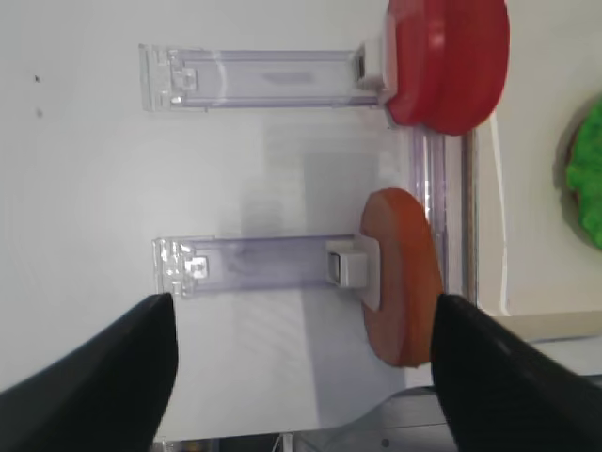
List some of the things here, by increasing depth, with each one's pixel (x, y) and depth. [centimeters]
- orange oval plastic object: [400, 332], 21.8 cm
- red rounded plastic object: [419, 24], 22.5 cm
- red rounded plastic object: [475, 69], 22.7 cm
- clear plastic strip: [171, 77], 28.4 cm
- clear plastic strip: [186, 267], 29.1 cm
- clear plastic strip: [428, 147], 30.4 cm
- white tray: [536, 266], 31.8 cm

